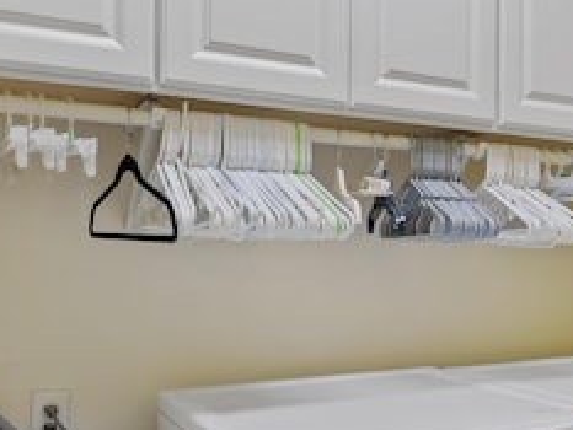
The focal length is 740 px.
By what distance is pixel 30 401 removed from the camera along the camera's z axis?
161cm

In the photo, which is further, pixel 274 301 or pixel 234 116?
pixel 274 301

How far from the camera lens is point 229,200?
1379mm

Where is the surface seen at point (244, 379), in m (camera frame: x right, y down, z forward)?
(-0.09, 0.40, 1.79)

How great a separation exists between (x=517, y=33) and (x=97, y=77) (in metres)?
0.92

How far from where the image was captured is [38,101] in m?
1.44

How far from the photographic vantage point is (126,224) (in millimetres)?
1671

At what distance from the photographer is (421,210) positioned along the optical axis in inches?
62.0

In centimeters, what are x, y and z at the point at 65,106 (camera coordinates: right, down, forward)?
(-39, -19, 146)

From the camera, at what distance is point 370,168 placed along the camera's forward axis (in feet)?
6.25

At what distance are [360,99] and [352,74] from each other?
0.17 ft

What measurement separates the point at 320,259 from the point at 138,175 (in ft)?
1.91

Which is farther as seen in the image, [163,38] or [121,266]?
[121,266]

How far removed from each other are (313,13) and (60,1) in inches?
17.8

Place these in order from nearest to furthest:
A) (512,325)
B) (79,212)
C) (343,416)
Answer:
1. (343,416)
2. (79,212)
3. (512,325)

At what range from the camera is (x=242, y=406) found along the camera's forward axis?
149 cm

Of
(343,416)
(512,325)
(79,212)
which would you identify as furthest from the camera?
(512,325)

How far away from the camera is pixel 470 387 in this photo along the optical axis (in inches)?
64.6

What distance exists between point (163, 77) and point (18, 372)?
686mm

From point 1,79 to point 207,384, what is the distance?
0.78m

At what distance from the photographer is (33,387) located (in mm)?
1610

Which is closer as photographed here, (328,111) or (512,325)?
(328,111)

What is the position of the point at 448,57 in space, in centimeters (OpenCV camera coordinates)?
(36, -34, 159)
